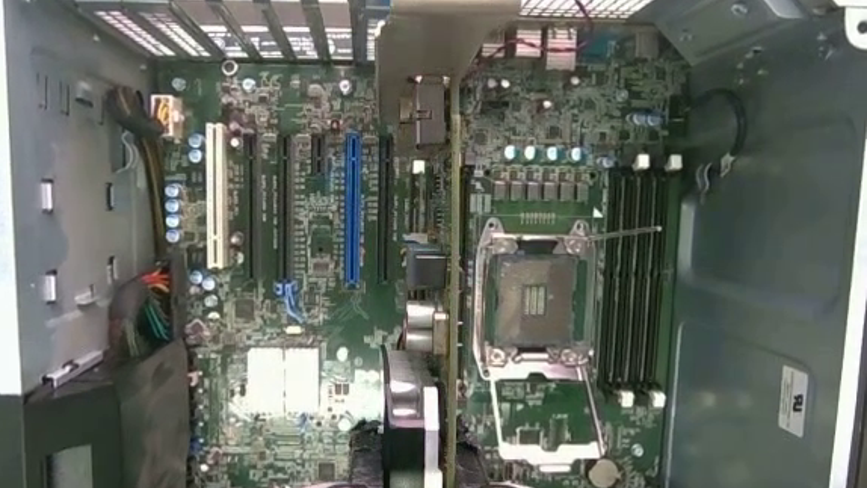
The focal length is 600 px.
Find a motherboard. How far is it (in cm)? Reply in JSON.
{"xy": [308, 222], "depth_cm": 36.5}
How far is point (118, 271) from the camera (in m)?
0.316
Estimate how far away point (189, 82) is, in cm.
35.4
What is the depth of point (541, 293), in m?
0.373
